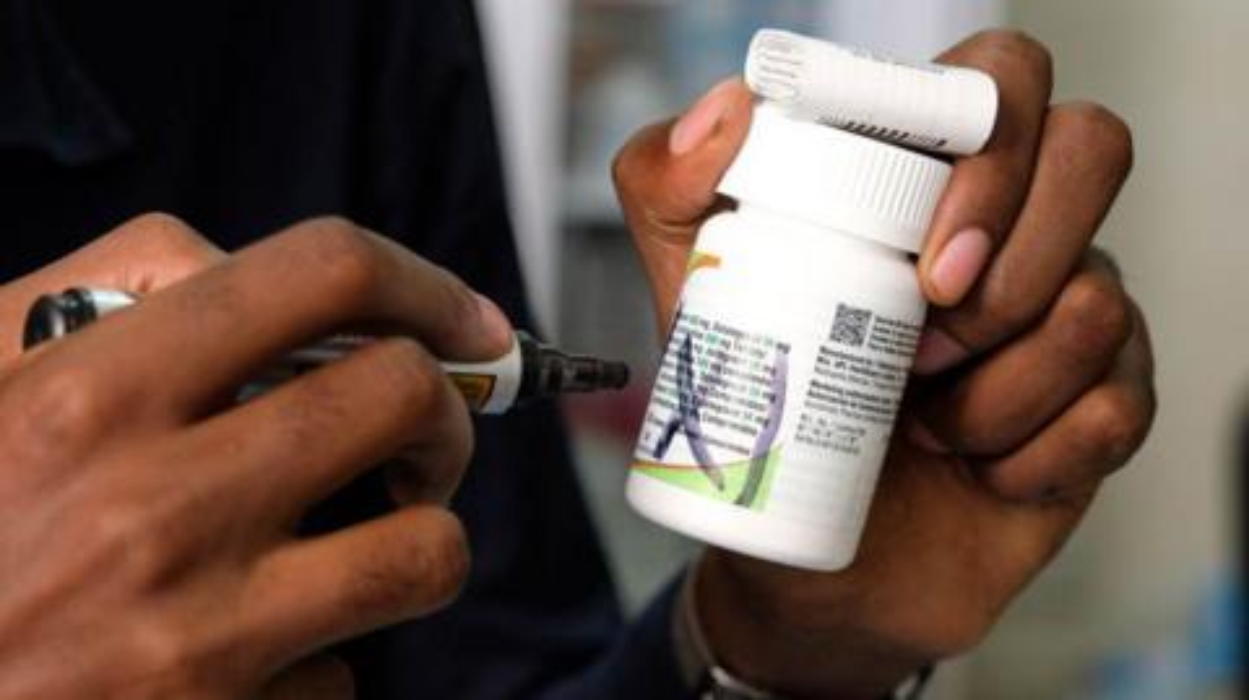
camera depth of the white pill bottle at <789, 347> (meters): 0.473
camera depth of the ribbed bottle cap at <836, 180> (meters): 0.476
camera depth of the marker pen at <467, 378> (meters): 0.460
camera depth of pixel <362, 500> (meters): 0.633
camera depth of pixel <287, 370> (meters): 0.430
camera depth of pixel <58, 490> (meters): 0.413
